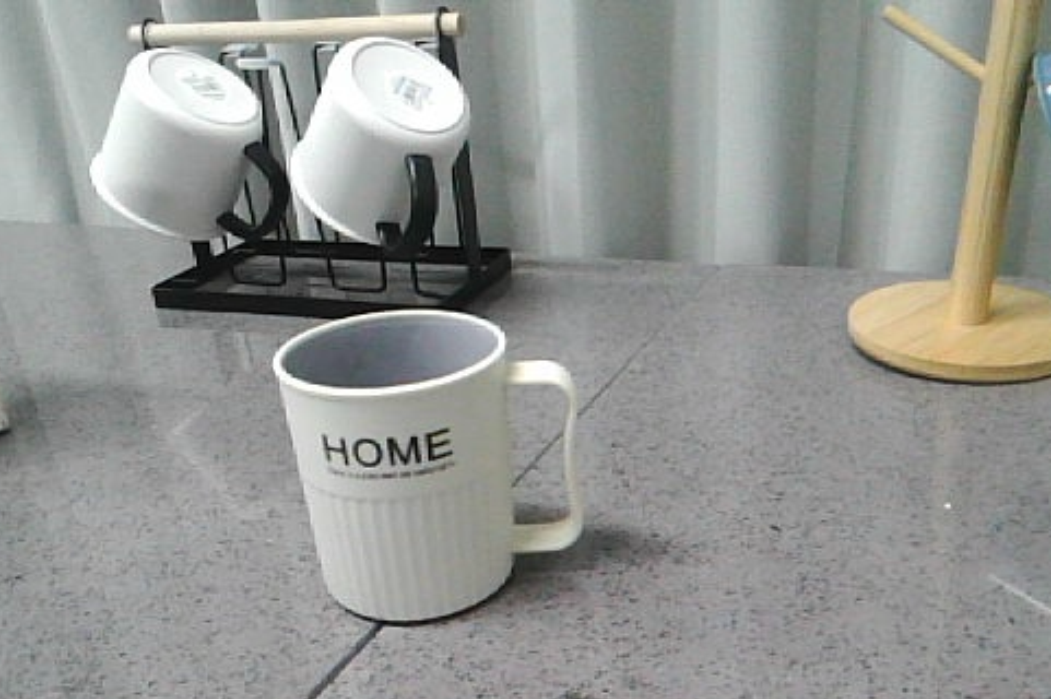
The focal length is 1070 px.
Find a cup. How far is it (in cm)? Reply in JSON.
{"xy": [409, 464], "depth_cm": 36.6}
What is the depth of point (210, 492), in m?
0.503
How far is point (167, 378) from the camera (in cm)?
62.9
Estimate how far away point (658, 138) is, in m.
0.777
